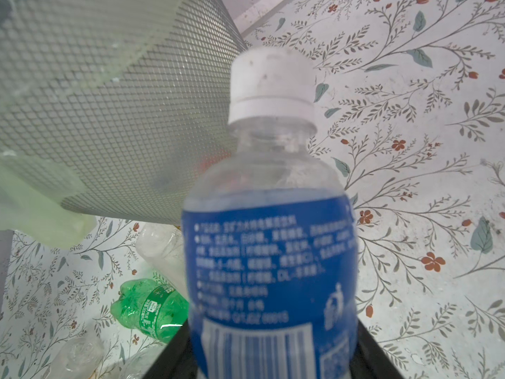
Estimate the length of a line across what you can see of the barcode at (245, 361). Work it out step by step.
True size ≈ 2.8 cm
Opposite edges: (206, 361), (314, 361)
Size in pixels = 314 − 206 = 108 px
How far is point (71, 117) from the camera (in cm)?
10.9
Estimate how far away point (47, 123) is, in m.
0.10
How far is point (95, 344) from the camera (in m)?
0.40
